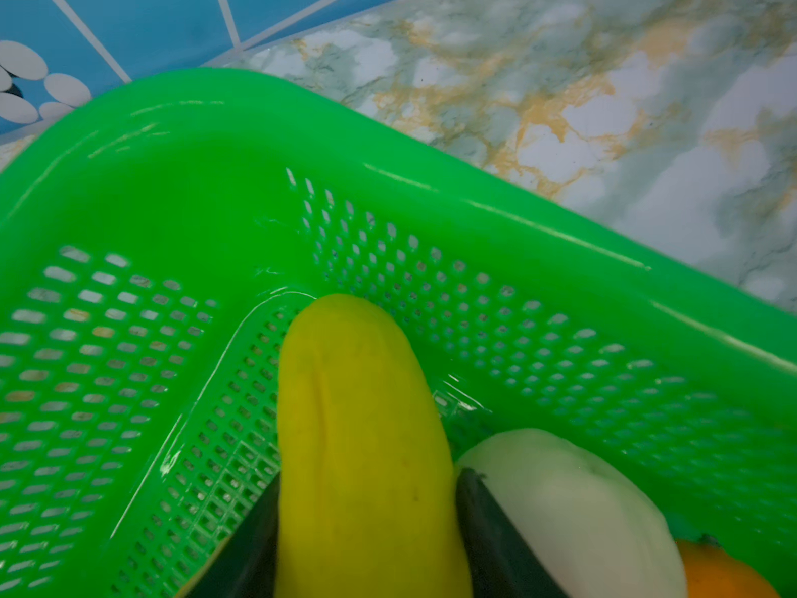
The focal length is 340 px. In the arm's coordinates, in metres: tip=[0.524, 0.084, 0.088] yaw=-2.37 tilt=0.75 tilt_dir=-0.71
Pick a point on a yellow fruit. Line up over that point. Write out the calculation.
Yellow fruit: at (370, 546)
Where the gripper would land: (365, 490)
Gap right in the image ≈ 0.004 m
Gap up in the image ≈ -0.003 m
Image right, in the arm's axes = (cos(yaw), sin(yaw)) = (cos(-2.37), sin(-2.37)) = (-0.717, -0.697)
Image up, in the arm's axes = (-sin(yaw), cos(yaw)) = (0.697, -0.717)
Move = gap right × image right + gap up × image up = 0.004 × (-0.717, -0.697) + (-0.003) × (0.697, -0.717) = (-0.005, -0.001) m
Target = tip + move = (0.524, 0.084) + (-0.005, -0.001) = (0.519, 0.083) m
Distance to move = √((-0.005)² + (-0.001)²) = 0.005 m
Lined up before moving (within 0.02 m)? 0.005 < 0.02, so yes
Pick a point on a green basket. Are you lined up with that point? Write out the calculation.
Green basket: at (71, 359)
Where the gripper would land: (365, 490)
Gap right in the image ≈ -0.106 m
Gap up in the image ≈ 0.035 m
Image right, in the arm's axes = (cos(yaw), sin(yaw)) = (cos(-2.37), sin(-2.37)) = (-0.717, -0.697)
Image up, in the arm's axes = (-sin(yaw), cos(yaw)) = (0.697, -0.717)
Move = gap right × image right + gap up × image up = -0.106 × (-0.717, -0.697) + 0.035 × (0.697, -0.717) = (0.100, 0.049) m
Target = tip + move = (0.524, 0.084) + (0.100, 0.049) = (0.624, 0.133) m
Distance to move = √(0.100² + 0.049²) = 0.111 m
Lined up (within 0.02 m)? 0.111 ≥ 0.02, so no
